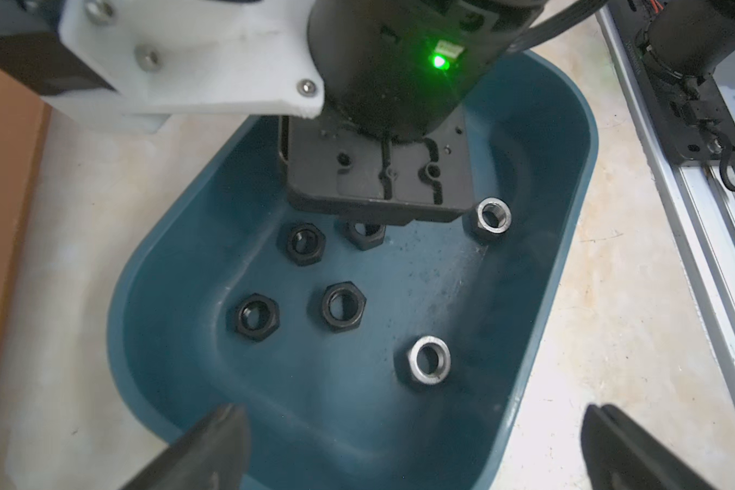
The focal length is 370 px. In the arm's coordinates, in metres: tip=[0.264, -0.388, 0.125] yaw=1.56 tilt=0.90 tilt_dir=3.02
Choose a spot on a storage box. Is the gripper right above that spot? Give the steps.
Storage box: pixel (320, 404)
Spot straight below the gripper: (375, 400)
Error right in the picture ≈ -0.028 m
Error up in the picture ≈ -0.002 m
Picture right, in the arm's axes = (cos(yaw), sin(yaw)) = (cos(1.56), sin(1.56)) = (0.011, 1.000)
Picture up, in the arm's axes = (-sin(yaw), cos(yaw)) = (-1.000, 0.011)
Move = error right × picture right + error up × picture up = -0.028 × (0.011, 1.000) + (-0.002) × (-1.000, 0.011) = (0.002, -0.028) m
Goal = tip + move = (0.264, -0.388) + (0.002, -0.028) = (0.266, -0.416) m
Distance to move = √(0.002² + (-0.028)²) = 0.028 m
Lined up (within 0.02 m)? 0.028 ≥ 0.02, so no
